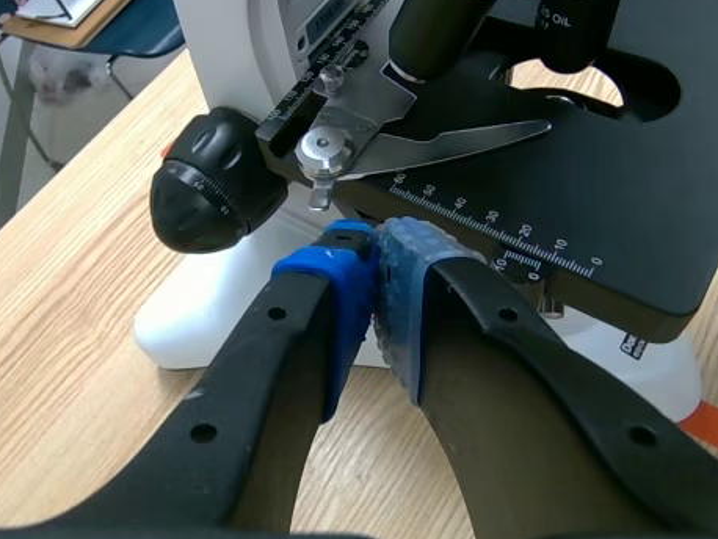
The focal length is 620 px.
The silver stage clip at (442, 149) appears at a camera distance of 19 centimetres.
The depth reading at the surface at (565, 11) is 17 centimetres.
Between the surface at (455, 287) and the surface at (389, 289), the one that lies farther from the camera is the surface at (389, 289).
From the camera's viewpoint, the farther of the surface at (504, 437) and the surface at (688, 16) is the surface at (688, 16).
